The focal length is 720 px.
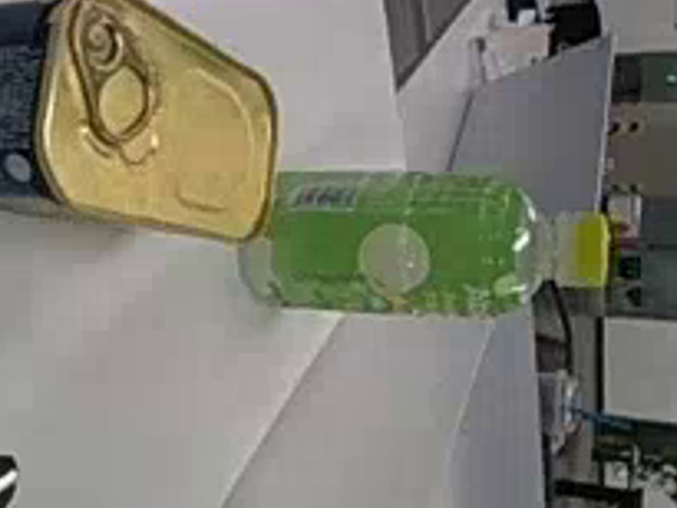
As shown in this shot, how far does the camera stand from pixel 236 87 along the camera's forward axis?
0.724 feet

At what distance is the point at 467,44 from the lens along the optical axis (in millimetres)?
1089

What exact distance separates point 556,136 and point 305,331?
2.093 ft

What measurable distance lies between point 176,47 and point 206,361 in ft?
0.48

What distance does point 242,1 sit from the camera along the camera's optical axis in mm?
309

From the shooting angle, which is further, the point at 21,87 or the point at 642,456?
the point at 642,456

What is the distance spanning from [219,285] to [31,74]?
0.16 metres

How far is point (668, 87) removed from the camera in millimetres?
9248

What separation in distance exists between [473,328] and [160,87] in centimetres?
25.0

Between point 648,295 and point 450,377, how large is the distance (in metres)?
10.54

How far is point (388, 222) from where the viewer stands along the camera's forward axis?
0.29 meters

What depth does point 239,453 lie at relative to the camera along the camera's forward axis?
32.7 cm

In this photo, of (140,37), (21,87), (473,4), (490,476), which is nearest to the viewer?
(21,87)

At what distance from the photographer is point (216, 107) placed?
21.2 centimetres

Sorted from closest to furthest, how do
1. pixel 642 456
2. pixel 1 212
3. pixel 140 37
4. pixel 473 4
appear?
pixel 140 37 → pixel 1 212 → pixel 473 4 → pixel 642 456

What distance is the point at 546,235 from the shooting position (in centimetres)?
28.6

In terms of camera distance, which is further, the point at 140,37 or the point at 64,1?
the point at 140,37

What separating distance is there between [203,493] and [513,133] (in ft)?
2.58

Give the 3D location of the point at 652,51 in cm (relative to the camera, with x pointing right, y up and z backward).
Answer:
(420.8, 272.3, -922.6)

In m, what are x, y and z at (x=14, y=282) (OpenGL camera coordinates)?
(-0.093, -0.008, -0.209)

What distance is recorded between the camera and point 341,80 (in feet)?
1.34

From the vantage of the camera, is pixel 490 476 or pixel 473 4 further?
pixel 473 4

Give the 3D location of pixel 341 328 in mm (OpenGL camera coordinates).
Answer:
(2, -42, -415)
